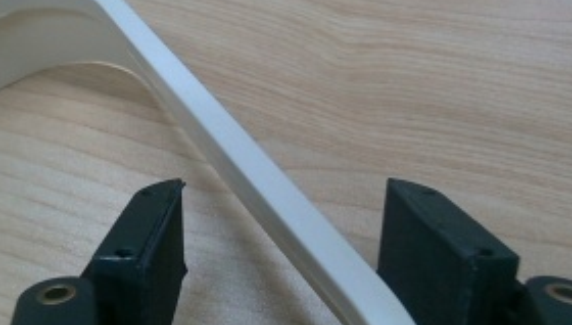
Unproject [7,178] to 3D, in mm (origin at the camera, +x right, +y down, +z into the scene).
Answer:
(-86, 5, 128)

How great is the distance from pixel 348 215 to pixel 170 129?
0.201 ft

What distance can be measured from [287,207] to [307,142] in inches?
2.52

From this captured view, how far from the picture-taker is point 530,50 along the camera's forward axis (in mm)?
160

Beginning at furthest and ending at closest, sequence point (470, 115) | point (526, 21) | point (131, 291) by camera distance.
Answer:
point (526, 21) → point (470, 115) → point (131, 291)

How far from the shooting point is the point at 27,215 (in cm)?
12.2

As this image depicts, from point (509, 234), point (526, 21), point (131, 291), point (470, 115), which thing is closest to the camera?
point (131, 291)

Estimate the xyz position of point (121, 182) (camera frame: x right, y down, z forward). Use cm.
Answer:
(-4.9, 0.6, 12.9)

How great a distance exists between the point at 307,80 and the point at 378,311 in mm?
99

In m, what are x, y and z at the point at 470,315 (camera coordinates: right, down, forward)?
(0.029, 0.024, 0.071)

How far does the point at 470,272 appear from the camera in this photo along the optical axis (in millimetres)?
69

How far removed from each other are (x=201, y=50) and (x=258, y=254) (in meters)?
0.079

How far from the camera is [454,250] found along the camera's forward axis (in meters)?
0.072

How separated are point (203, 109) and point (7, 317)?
0.077 m

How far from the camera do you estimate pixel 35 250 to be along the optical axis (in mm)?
117

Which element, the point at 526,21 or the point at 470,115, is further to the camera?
the point at 526,21

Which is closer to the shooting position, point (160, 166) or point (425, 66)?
point (160, 166)

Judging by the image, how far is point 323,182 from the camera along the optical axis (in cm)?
13.1

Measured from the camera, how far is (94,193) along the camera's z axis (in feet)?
0.415

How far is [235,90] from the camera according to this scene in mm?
148

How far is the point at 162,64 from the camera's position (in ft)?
0.317

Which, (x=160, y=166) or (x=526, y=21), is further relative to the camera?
(x=526, y=21)
